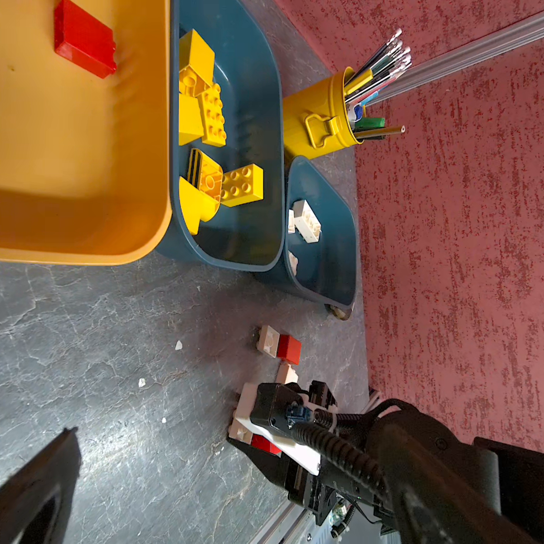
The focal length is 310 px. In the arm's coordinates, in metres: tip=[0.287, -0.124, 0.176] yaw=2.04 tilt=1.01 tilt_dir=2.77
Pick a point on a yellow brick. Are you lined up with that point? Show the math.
Yellow brick: at (244, 182)
Going straight down, the gripper lands at: (30, 377)
Error right in the image: about 0.180 m
Error up in the image: about 0.171 m
Image right, in the arm's axes = (cos(yaw), sin(yaw)) = (cos(2.04), sin(2.04)) = (-0.452, 0.892)
Image up, in the arm's axes = (-sin(yaw), cos(yaw)) = (-0.892, -0.452)
Move = error right * image right + error up * image up = 0.180 * (-0.452, 0.892) + 0.171 * (-0.892, -0.452) = (-0.234, 0.083) m
New position = tip + move = (0.287, -0.124) + (-0.234, 0.083) = (0.053, -0.041) m
Length of the move = sqrt((-0.234)^2 + 0.083^2) = 0.248 m
Lined up (within 0.02 m)? 0.248 >= 0.02, so no
